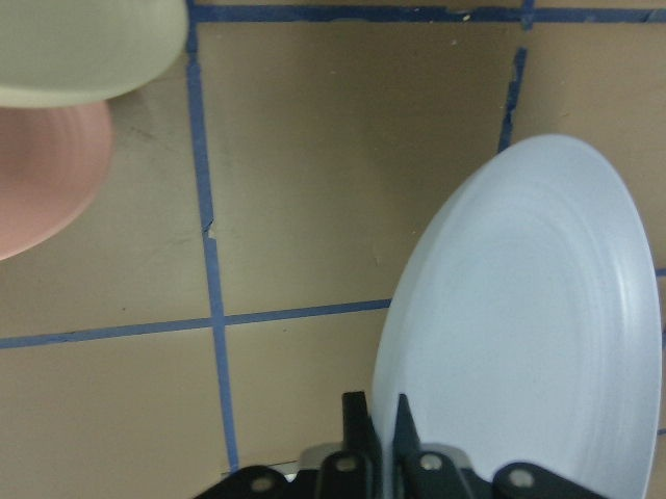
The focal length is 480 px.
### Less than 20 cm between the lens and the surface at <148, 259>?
No.

